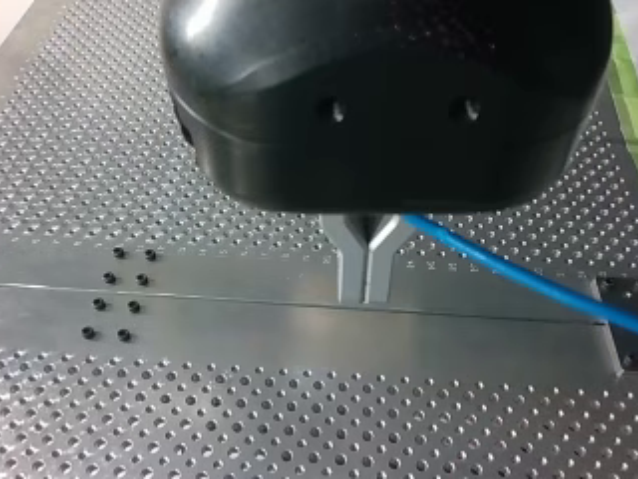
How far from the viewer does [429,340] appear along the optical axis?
51.7cm

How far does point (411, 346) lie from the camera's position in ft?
1.681

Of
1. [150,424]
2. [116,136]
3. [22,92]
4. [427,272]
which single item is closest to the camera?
[150,424]

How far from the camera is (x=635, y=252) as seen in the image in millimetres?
588

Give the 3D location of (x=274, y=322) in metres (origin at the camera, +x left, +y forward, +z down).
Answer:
(0.039, 0.527, 0.072)

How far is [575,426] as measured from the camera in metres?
0.469

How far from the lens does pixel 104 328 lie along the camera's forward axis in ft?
1.702

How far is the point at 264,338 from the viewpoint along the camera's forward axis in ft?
1.689

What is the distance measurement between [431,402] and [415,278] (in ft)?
0.411

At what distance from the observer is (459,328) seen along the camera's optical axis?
526 mm

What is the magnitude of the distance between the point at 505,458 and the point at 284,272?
0.806ft

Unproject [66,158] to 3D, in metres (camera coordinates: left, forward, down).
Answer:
(0.275, 0.666, -0.088)

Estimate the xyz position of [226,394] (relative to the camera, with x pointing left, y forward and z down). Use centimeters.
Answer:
(7.4, 47.9, 12.3)

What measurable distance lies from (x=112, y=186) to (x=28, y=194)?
83 mm

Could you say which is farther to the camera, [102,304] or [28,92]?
[28,92]

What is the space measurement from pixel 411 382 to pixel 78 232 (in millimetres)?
349

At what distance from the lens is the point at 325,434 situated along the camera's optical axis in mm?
458

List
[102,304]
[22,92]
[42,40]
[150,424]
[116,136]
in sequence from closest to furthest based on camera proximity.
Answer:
1. [150,424]
2. [102,304]
3. [116,136]
4. [22,92]
5. [42,40]

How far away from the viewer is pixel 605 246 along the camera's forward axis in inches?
23.36

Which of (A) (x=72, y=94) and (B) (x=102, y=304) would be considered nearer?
(B) (x=102, y=304)

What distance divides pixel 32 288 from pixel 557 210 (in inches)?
20.25

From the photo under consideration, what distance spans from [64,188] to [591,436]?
543mm

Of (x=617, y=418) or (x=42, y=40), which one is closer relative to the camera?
(x=617, y=418)
